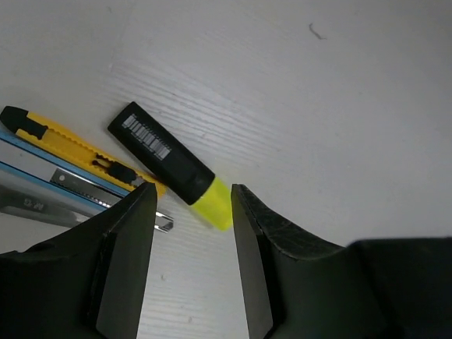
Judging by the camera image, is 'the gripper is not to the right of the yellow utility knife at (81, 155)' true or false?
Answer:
False
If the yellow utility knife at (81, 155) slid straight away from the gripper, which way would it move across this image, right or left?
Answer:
Left
